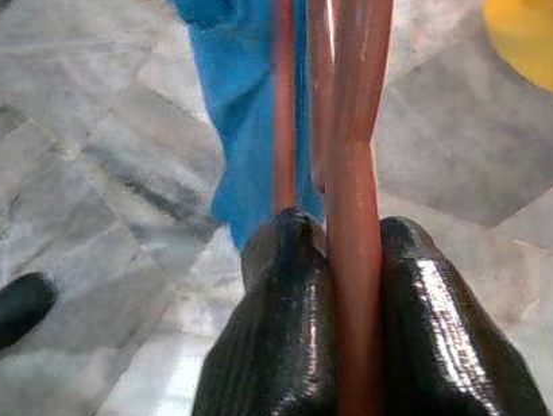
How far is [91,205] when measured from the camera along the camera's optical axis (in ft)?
2.662

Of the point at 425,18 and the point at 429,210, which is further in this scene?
the point at 425,18

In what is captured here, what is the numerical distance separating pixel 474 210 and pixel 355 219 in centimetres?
81.4

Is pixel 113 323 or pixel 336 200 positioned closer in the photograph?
pixel 336 200

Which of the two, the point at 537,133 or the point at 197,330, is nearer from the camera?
the point at 197,330

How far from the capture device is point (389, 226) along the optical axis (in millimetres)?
83

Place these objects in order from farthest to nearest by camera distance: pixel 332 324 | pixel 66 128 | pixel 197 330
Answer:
pixel 66 128, pixel 197 330, pixel 332 324

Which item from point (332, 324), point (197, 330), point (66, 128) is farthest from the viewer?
point (66, 128)

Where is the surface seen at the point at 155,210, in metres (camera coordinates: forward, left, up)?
(0.809, 0.176, -0.004)

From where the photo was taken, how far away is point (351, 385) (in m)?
0.066

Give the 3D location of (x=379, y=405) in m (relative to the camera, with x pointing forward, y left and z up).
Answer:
(0.065, -0.013, -0.024)

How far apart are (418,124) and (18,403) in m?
0.704

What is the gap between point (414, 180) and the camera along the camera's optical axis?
850 millimetres

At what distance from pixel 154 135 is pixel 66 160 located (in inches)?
5.29

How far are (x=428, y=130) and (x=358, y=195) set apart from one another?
84.5 cm

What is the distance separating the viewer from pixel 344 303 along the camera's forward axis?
7.1 centimetres

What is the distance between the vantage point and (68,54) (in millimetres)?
918

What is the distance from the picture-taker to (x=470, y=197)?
33.16 inches

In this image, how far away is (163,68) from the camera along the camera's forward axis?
909 millimetres

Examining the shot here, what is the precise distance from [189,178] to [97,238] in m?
0.157

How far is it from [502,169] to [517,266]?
159mm

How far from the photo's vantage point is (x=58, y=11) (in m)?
0.951

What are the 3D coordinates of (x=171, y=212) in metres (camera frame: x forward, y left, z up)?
(0.809, 0.152, -0.008)
